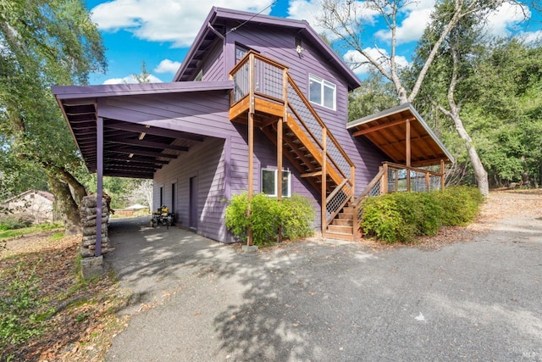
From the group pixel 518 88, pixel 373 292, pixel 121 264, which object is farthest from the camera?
pixel 518 88

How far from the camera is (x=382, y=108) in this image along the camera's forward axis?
65.4 ft

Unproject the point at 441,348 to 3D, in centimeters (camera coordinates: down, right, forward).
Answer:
(155, 158, 229)

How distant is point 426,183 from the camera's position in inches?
344

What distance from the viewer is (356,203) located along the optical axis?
6770 millimetres

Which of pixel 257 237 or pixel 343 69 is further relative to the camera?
pixel 343 69

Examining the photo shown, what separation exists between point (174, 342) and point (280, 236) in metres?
4.29

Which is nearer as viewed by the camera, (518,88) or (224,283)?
(224,283)

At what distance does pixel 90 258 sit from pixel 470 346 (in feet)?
18.7

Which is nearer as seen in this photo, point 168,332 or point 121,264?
point 168,332

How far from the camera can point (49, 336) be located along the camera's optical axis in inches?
112

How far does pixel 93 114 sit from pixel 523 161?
28.5 meters

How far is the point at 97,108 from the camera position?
5039 millimetres

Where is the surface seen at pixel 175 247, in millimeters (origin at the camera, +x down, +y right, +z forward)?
(1766, -2547, 6598)

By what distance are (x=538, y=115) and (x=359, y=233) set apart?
2099cm

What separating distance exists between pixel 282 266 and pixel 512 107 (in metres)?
20.8

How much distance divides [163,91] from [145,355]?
5105mm

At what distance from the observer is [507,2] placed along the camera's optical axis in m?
13.1

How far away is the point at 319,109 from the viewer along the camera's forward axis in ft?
31.0

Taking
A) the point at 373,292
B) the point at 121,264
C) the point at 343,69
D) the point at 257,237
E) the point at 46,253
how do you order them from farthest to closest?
the point at 343,69, the point at 46,253, the point at 257,237, the point at 121,264, the point at 373,292

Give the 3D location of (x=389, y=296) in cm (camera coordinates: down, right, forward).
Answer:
(157, 162, 337)

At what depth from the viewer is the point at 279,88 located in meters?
7.73

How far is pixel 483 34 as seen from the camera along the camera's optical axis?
15172 mm
